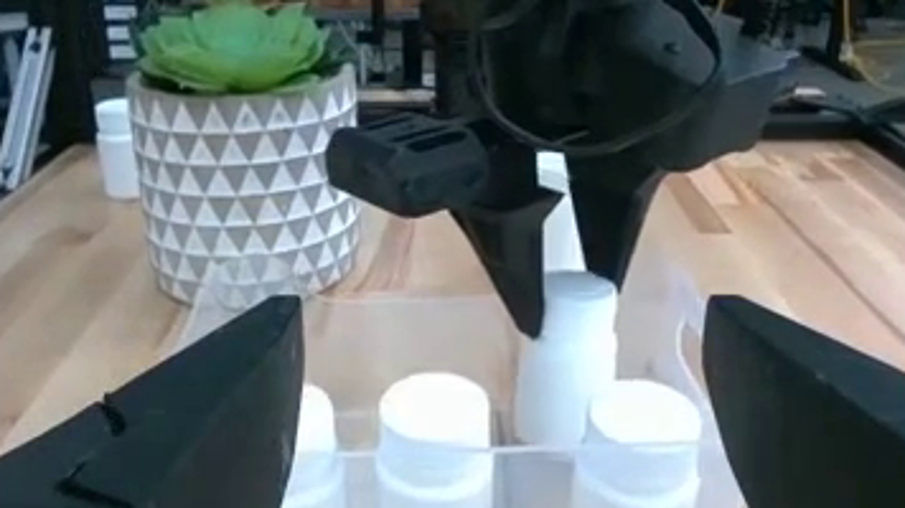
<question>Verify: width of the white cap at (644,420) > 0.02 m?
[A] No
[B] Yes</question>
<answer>[B]</answer>
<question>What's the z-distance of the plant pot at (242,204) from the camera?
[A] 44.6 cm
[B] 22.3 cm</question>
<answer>[A]</answer>
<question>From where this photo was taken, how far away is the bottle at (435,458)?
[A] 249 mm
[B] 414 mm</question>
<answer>[A]</answer>
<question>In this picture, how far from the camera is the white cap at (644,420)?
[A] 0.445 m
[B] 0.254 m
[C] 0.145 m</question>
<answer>[B]</answer>
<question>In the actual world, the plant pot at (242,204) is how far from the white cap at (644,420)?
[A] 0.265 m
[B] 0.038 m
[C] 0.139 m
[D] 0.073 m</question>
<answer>[A]</answer>
